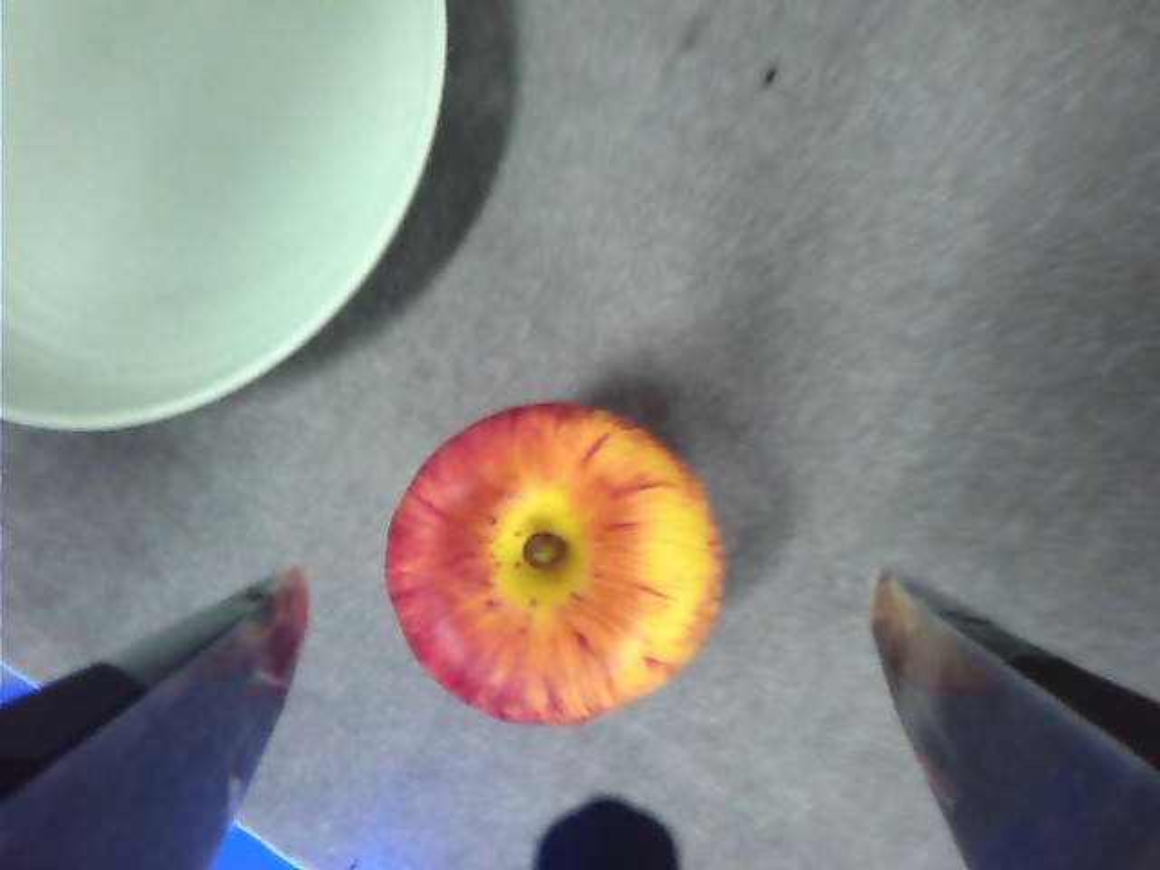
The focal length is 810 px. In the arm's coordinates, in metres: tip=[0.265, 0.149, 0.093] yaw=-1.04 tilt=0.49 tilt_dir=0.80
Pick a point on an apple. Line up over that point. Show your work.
Apple: at (553, 564)
Spot straight below the gripper: (608, 579)
Offset right in the picture ≈ -0.012 m
Offset up in the picture ≈ 0.002 m
Picture right, in the arm's axes = (cos(yaw), sin(yaw)) = (cos(-1.04), sin(-1.04)) = (0.506, -0.862)
Picture up, in the arm's axes = (-sin(yaw), cos(yaw)) = (0.862, 0.506)
Move = offset right × picture right + offset up × picture up = -0.012 × (0.506, -0.862) + 0.002 × (0.862, 0.506) = (-0.004, 0.011) m
New position = tip + move = (0.265, 0.149) + (-0.004, 0.011) = (0.261, 0.160) m
Distance to move = √((-0.004)² + 0.011²) = 0.012 m
Lined up before moving (within 0.02 m)? 0.012 < 0.02, so yes
